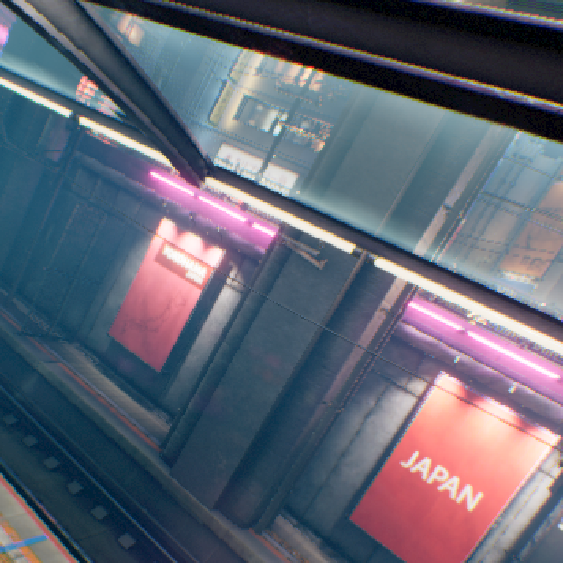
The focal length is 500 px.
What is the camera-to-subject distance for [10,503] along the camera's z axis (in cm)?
807

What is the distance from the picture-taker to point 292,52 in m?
2.40

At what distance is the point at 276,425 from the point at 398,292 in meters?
4.29

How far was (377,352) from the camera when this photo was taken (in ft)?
40.9

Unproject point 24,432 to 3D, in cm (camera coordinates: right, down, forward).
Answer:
(-713, 417, 1269)

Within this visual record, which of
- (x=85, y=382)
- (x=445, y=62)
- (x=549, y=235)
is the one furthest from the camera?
(x=549, y=235)

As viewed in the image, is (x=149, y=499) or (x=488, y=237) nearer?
(x=149, y=499)

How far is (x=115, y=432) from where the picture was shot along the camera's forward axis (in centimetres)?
1325

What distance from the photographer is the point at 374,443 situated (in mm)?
13333

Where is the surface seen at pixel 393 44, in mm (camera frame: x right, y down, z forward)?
(410, -892, 2224)

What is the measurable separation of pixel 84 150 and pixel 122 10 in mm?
18871

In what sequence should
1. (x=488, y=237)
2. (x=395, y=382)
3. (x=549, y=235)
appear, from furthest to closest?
1. (x=488, y=237)
2. (x=549, y=235)
3. (x=395, y=382)

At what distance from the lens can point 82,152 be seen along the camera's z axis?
2015 centimetres

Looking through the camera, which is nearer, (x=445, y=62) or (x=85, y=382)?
(x=445, y=62)

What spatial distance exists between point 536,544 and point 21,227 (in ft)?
67.3

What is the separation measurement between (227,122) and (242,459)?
26.6 meters

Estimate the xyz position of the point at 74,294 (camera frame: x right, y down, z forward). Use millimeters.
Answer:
(-7918, 498, 18517)

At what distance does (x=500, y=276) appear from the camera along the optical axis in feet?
82.8

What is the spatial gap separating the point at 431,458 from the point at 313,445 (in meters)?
2.80

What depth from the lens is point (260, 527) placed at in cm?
1199

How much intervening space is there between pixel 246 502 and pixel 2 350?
385 inches

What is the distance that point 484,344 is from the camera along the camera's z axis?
43.5 feet

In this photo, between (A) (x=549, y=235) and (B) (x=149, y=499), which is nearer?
(B) (x=149, y=499)
